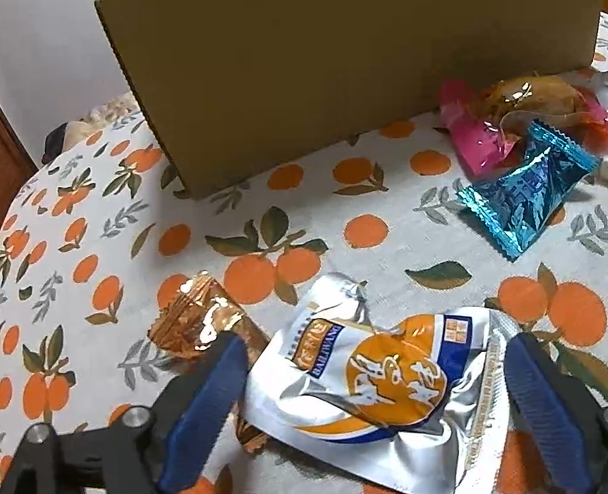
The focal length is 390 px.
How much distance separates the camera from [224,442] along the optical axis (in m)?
0.120

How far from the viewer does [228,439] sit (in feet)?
0.394

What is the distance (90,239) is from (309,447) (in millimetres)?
190

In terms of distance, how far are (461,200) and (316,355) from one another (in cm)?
9.6

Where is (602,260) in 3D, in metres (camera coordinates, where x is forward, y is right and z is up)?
(0.119, 0.116, -0.007)

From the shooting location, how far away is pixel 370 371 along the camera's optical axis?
105 mm

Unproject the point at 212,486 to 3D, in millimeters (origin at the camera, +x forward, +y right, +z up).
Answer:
(110, -35, -80)

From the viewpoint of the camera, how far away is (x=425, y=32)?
0.554 ft

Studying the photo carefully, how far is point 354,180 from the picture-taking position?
18.6 centimetres

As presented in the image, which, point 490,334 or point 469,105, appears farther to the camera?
point 469,105

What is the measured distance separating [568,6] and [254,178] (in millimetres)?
227

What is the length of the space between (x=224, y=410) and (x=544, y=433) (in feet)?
0.269

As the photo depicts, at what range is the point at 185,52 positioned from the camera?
0.488ft

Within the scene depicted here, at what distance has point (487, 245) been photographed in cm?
14.0

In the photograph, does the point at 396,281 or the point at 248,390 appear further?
the point at 396,281

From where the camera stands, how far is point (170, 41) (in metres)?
0.143

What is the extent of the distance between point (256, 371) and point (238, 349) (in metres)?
0.011

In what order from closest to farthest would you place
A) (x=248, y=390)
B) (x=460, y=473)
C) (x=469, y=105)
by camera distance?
(x=460, y=473)
(x=248, y=390)
(x=469, y=105)

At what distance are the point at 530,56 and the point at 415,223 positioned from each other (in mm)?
151

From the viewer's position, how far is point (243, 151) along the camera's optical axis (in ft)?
0.644

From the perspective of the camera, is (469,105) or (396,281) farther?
(469,105)

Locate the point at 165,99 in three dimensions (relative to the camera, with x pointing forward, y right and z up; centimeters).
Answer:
(16.2, -6.7, 6.7)

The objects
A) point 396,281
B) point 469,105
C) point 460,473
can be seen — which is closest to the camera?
point 460,473
